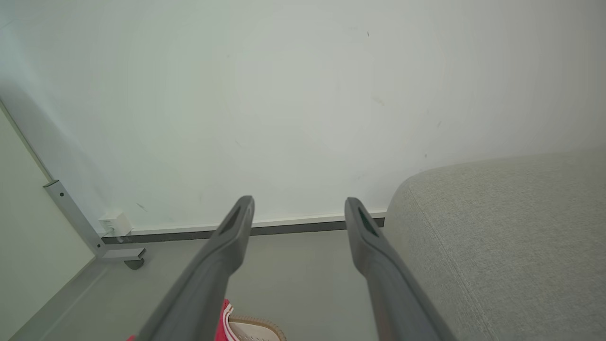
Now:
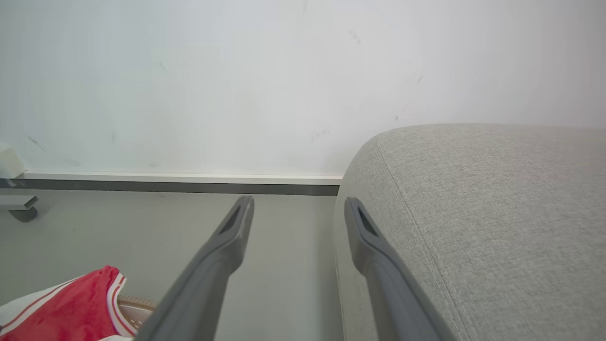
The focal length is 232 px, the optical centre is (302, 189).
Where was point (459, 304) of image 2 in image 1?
[470, 291]
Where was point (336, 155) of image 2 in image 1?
[377, 192]
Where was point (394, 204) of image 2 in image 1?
[426, 232]
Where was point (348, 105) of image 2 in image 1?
[381, 152]
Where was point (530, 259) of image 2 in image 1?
[514, 260]
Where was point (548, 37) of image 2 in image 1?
[548, 70]
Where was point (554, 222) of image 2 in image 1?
[533, 234]
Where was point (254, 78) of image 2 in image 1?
[305, 142]
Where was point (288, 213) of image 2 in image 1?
[341, 245]
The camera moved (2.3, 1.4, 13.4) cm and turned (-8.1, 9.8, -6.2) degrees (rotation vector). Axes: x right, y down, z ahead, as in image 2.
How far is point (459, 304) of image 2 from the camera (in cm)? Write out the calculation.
Same point in image 1: (470, 291)
Lens distortion: small
Without the rotation = (470, 291) rotated by (8.1, -9.8, 6.2) degrees = (401, 259)
Disparity in x = 401 − 459 = -58 px
Pixels from centre = 401 − 302 = 99 px
Depth = (focal length × move right − pixels from centre × move ahead) / disparity = (232 × 2.3 − 99 × 13.4) / (-58) = (533.6 − 1326.6) / (-58) = -793 / (-58) = 13.7 cm
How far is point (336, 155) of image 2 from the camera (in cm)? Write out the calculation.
Same point in image 1: (377, 192)
Lens distortion: small
Without the rotation = (377, 192) rotated by (8.1, -9.8, 6.2) degrees = (336, 165)
Disparity in y = 165 − 155 = 10 px
Pixels from centre = 165 − 189 = -24 px
Depth = (focal length × move down − pixels from centre × move ahead) / disparity = (232 × 1.4 − (-24) × 13.4) / 10 = (324.8 − (-321.6)) / 10 = 646.4 / 10 = 64.6 cm
